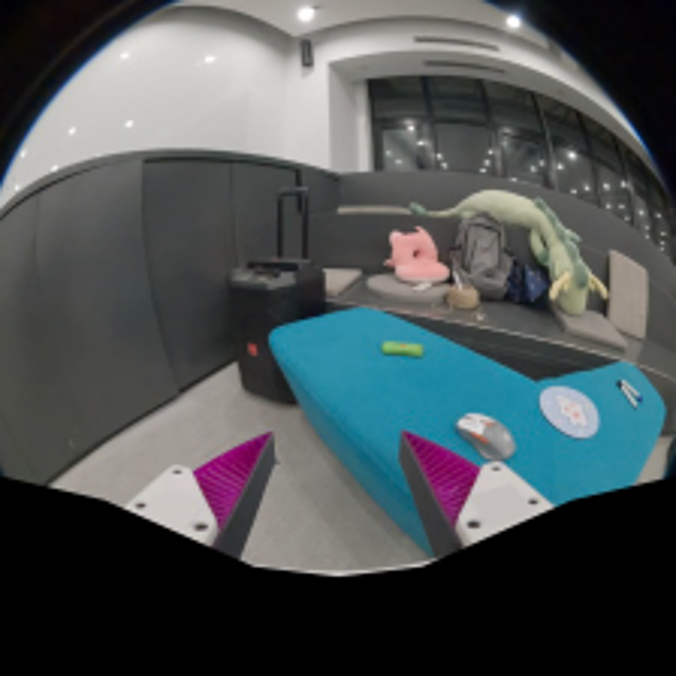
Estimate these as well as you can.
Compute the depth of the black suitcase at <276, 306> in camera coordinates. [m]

0.921 meters from the camera.

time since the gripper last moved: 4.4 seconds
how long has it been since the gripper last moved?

it's been 4.4 seconds.

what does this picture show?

a gripper with two magenta-lined fingers is in front of a teal surface holding a computer mouse, a round disc and a few small items, with a black suitcase, a backpack and plush toys behind it.

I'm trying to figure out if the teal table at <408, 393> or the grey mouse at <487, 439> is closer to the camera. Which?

The grey mouse is closest.

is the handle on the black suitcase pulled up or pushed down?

the handle is pulled up.

